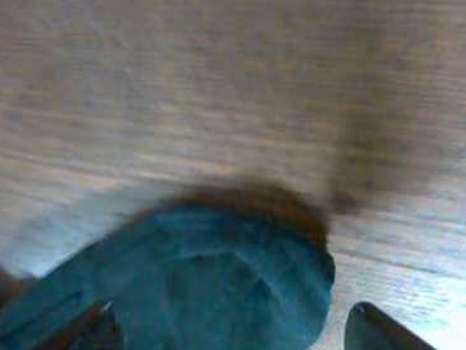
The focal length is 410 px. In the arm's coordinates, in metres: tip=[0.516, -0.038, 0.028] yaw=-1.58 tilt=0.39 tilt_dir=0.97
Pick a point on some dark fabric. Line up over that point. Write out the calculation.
Dark fabric: pixel (214, 278)
Where the gripper would land: (262, 272)
Offset right in the image ≈ -0.018 m
Offset up in the image ≈ -0.006 m
Image right, in the arm's axes = (cos(yaw), sin(yaw)) = (cos(-1.58), sin(-1.58)) = (-0.009, -1.000)
Image up, in the arm's axes = (-sin(yaw), cos(yaw)) = (1.000, -0.009)
Move = offset right × image right + offset up × image up = -0.018 × (-0.009, -1.000) + (-0.006) × (1.000, -0.009) = (-0.006, 0.018) m
Target = tip + move = (0.516, -0.038) + (-0.006, 0.018) = (0.510, -0.020) m
Distance to move = √((-0.006)² + 0.018²) = 0.019 m
Lined up to begin with (within 0.02 m)? 0.019 < 0.02, so yes
